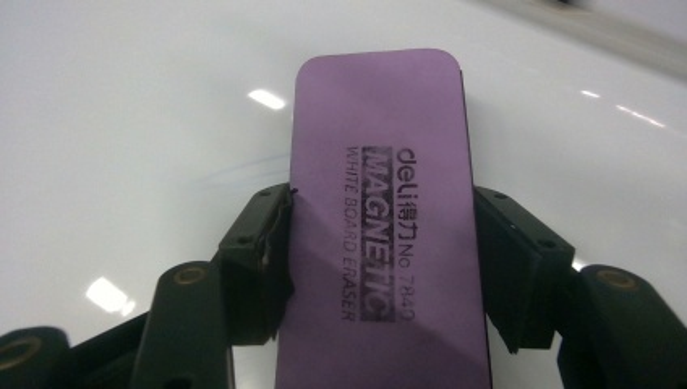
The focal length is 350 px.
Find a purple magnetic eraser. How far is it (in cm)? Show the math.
Pixel: (383, 328)
Endpoints: (292, 219), (473, 219)
Size in the image = 473 - 292 = 181 px
True size ≈ 4.3 cm
Depth = focal length · true size / size in the image = 350 · 4.3 / 181 = 8.3 cm
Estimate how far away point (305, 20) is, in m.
0.15
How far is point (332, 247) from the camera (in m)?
0.08
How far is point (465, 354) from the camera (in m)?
0.07
